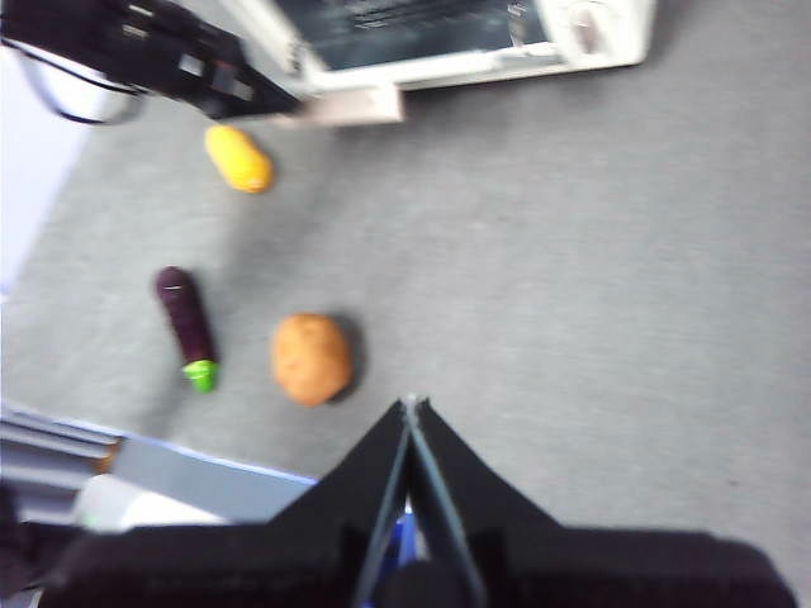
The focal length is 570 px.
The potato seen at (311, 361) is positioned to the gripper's left.
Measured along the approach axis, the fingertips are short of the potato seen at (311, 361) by 31.6 centimetres.
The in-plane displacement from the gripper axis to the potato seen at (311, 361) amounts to 8.8 centimetres left and 14.9 centimetres down.
